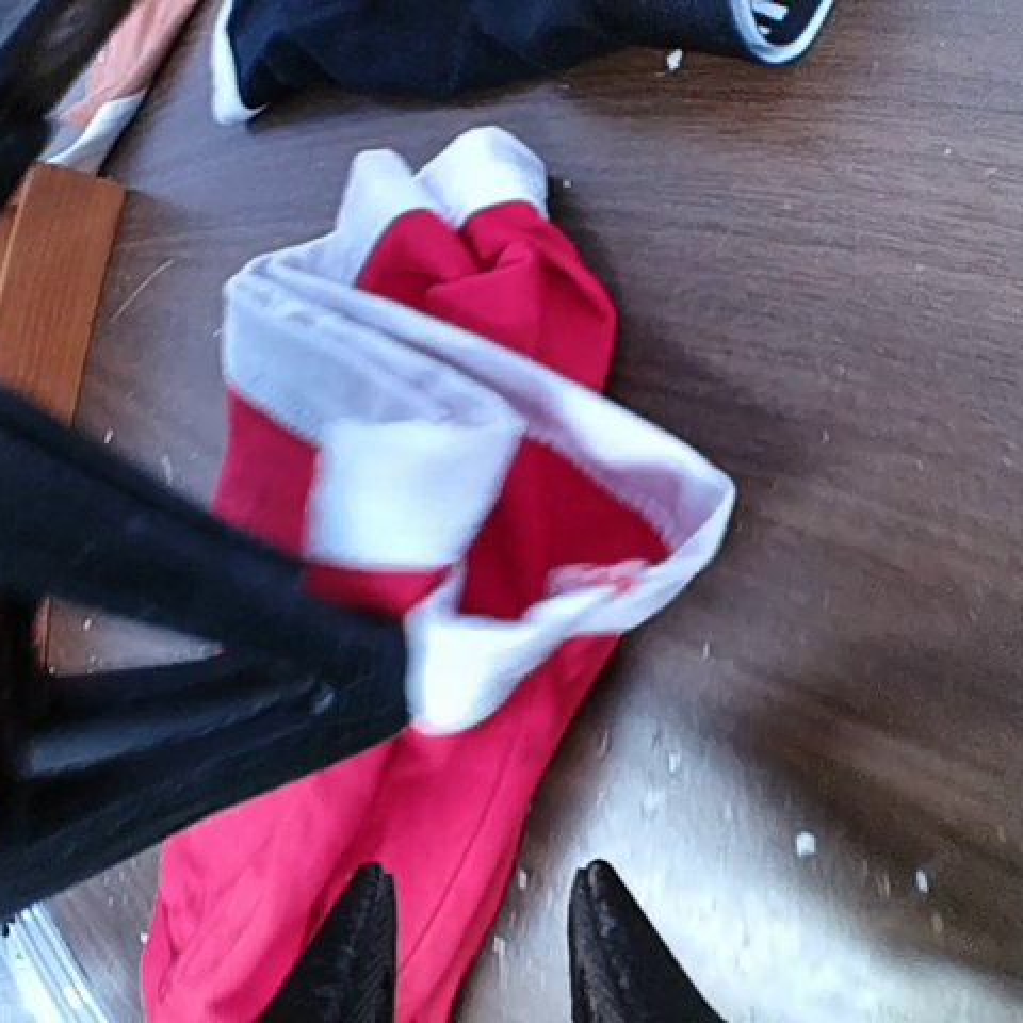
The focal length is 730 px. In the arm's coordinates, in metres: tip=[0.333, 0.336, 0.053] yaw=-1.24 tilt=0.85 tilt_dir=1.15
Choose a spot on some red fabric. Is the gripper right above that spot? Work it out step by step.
Red fabric: at (425, 808)
Going straight down, the gripper lands at: (626, 820)
Offset right in the image ~ -0.027 m
Offset up in the image ~ 0.005 m
Image right, in the arm's axes = (cos(yaw), sin(yaw)) = (cos(-1.24), sin(-1.24)) = (0.325, -0.946)
Image up, in the arm's axes = (-sin(yaw), cos(yaw)) = (0.946, 0.325)
Move = offset right * image right + offset up * image up = -0.027 * (0.325, -0.946) + 0.005 * (0.946, 0.325) = (-0.004, 0.027) m
Target = tip + move = (0.333, 0.336) + (-0.004, 0.027) = (0.329, 0.363) m
Length of the move = sqrt((-0.004)**2 + 0.027**2) = 0.027 m
Lined up (within 0.02 m)? 0.027 >= 0.02, so no
